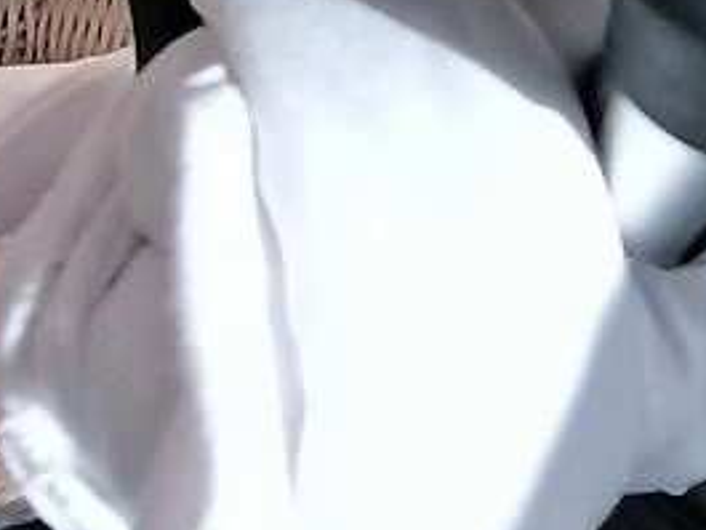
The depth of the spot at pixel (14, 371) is 107 mm.
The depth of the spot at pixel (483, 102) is 87 mm.
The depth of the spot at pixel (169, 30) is 122 mm.
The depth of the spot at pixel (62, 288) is 103 mm.
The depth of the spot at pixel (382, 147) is 87 mm.
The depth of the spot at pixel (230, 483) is 92 mm.
